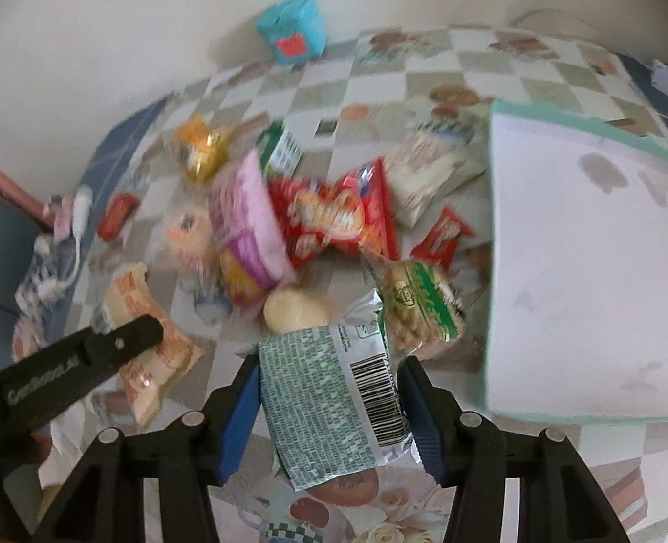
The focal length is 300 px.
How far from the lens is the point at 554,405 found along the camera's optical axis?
0.131m

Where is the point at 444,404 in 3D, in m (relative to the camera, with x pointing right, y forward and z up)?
(0.033, 0.078, -0.039)

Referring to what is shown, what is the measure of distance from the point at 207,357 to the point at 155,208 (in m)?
0.213

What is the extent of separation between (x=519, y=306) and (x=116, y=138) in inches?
30.63

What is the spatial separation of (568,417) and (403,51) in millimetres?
413

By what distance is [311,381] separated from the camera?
3.93 inches

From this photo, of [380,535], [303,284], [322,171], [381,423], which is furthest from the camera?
[322,171]

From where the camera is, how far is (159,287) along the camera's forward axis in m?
0.262

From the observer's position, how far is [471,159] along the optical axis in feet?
0.702

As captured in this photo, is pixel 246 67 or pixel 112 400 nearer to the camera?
pixel 112 400

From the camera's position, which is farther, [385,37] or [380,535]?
[385,37]

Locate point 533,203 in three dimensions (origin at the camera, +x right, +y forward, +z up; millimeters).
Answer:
(146, 182, 51)

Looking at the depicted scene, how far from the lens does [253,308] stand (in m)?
0.189

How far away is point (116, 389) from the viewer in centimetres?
23.3

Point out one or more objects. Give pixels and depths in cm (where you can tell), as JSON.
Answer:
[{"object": "flat green-patterned foil snack pouch", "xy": [323, 392], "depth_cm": 9.8}, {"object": "mint-rimmed white box", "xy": [592, 280]}]

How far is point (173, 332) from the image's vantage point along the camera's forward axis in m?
0.152

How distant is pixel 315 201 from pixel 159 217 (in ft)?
0.743

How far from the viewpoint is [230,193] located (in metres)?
0.184
